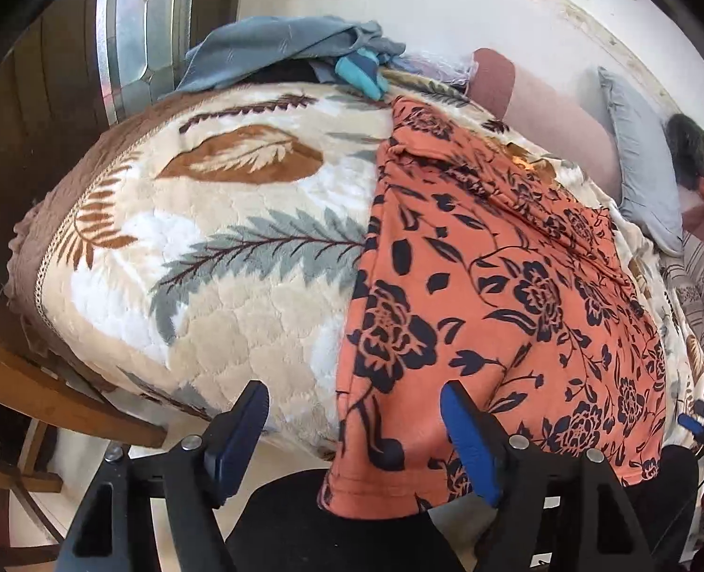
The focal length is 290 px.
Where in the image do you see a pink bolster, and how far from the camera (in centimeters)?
(541, 113), 54.4 centimeters

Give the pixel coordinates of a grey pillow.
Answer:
[640, 160]

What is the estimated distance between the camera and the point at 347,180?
25.5 cm

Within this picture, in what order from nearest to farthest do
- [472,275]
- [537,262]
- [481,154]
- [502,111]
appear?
[472,275]
[537,262]
[481,154]
[502,111]

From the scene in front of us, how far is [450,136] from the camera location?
1.015ft

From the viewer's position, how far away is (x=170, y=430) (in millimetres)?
426

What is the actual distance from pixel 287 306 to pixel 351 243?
0.069 meters

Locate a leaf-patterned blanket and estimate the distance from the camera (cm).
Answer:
(222, 278), 17.7 cm

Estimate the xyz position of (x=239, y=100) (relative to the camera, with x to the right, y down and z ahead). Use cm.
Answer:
(-16.6, -28.1, 34.4)

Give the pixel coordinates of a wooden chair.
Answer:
(48, 409)

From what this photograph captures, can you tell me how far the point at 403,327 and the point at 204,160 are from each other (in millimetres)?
233

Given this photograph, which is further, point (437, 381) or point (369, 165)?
point (369, 165)

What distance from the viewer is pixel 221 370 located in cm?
15.8

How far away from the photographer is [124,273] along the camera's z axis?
0.164m

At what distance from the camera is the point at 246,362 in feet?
0.530

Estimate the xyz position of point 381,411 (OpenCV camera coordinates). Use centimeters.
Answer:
(1.5, 6.4, 13.8)

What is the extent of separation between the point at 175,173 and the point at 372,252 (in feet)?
0.644

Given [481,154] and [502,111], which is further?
[502,111]

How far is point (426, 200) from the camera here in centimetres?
23.7

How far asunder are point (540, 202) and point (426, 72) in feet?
1.668

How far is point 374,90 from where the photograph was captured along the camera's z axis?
43.3 centimetres
